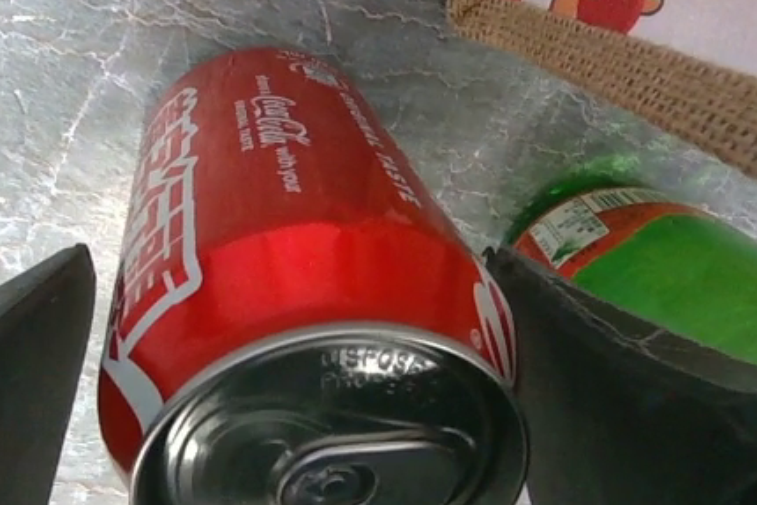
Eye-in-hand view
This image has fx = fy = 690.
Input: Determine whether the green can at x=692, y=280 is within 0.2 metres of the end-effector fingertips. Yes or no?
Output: Yes.
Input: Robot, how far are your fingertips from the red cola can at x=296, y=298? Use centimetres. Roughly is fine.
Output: Roughly 6 centimetres.
